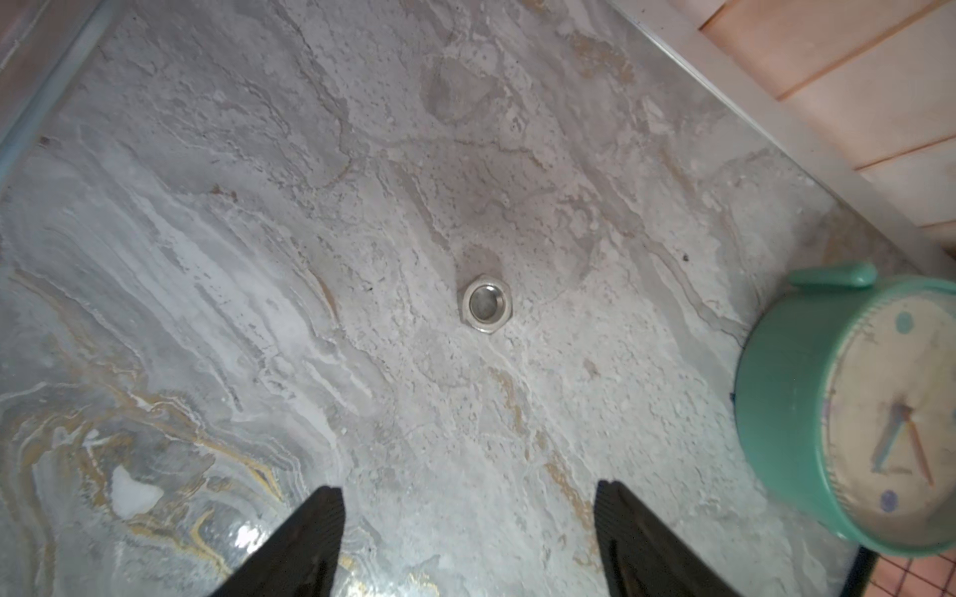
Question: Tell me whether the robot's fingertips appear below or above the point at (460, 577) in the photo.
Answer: Above

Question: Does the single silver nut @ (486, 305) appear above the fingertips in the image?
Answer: Yes

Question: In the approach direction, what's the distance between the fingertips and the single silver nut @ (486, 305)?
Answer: Around 3 inches

